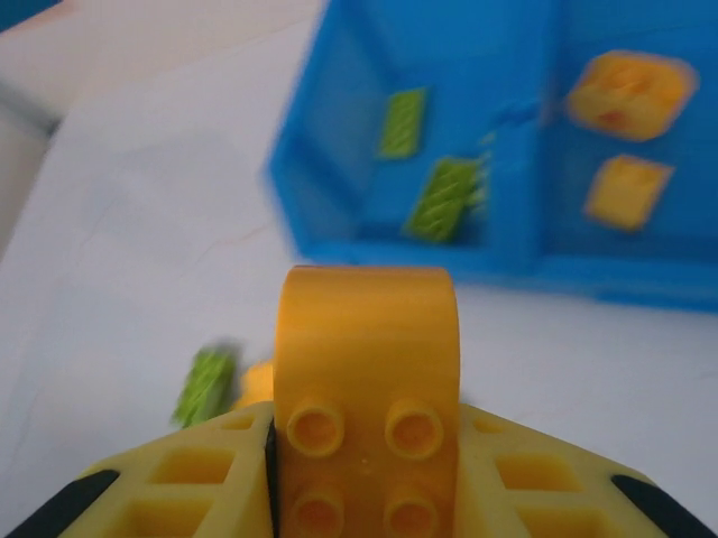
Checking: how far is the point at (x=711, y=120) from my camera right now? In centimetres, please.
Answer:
Around 28 centimetres
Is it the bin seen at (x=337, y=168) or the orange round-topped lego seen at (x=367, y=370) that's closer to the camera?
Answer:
The orange round-topped lego
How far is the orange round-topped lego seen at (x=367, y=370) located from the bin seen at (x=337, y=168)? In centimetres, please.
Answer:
Around 28 centimetres
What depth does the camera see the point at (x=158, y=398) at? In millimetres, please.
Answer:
Around 399 millimetres
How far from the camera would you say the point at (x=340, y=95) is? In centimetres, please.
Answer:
Around 34 centimetres
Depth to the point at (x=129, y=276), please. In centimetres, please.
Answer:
Around 48 centimetres
